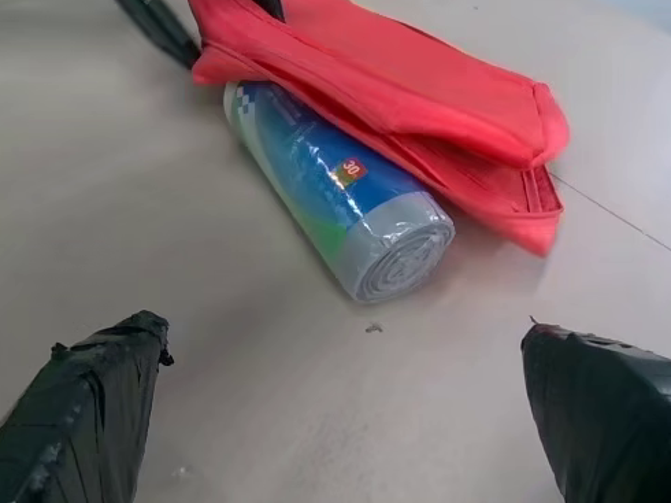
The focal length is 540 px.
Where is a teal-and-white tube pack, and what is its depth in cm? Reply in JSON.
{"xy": [332, 191], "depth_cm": 23.5}
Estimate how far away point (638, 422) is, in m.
0.068
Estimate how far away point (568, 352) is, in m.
0.084
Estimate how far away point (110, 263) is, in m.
0.239
